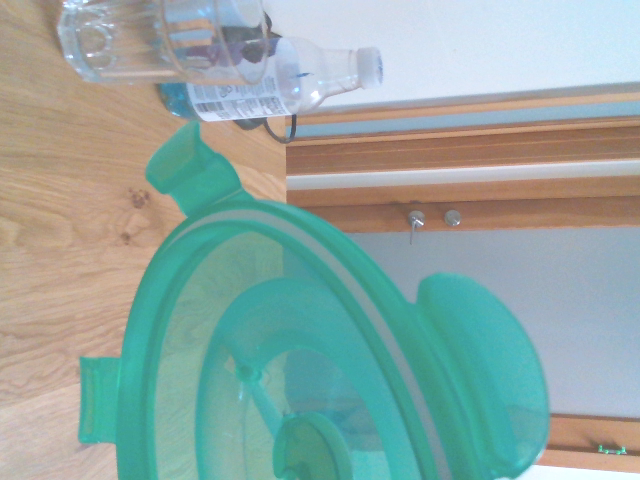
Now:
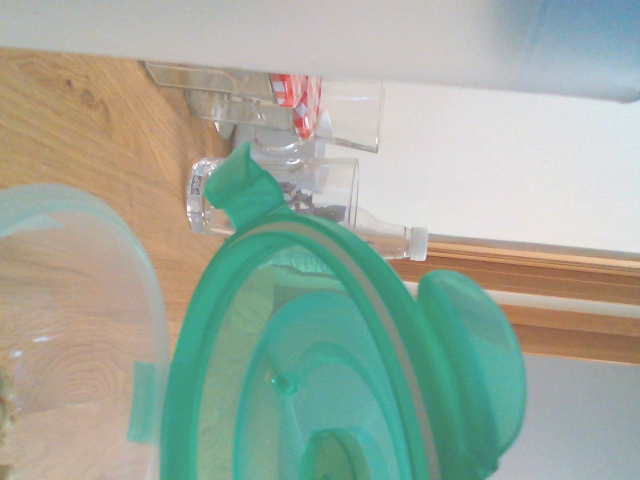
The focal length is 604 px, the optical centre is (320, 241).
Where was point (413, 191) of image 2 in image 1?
[425, 39]
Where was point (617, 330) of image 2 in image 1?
out of view
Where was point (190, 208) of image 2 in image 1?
[67, 52]
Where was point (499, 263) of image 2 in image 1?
[594, 131]
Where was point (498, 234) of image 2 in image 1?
[548, 80]
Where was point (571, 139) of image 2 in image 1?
out of view
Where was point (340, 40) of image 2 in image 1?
out of view
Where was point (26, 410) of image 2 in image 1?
out of view
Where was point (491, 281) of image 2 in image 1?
[586, 153]
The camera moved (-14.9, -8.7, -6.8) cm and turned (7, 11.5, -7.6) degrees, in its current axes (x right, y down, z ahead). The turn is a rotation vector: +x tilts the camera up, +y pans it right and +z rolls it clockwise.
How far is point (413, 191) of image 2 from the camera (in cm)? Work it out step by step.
Same point in image 1: (425, 39)
Lens distortion: small
With the camera's turn undone = (425, 39) rotated by (-7, -11.5, 7.6) degrees = (321, 128)
Shift in x = 321 - 413 = -92 px
Pixels from centre = 321 - 320 = 1 px
Depth = (focal length · move right - pixels from centre · move ahead) / shift = (604 · (-14.9) - 1 · (-6.8)) / (-92) = (-8999.6 - (-6.8)) / (-92) = -8992.8 / (-92) = 97.7 cm
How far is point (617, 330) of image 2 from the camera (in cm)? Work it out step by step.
Same point in image 1: out of view, so can't triangulate
Estimated depth ≈ 232.2 cm
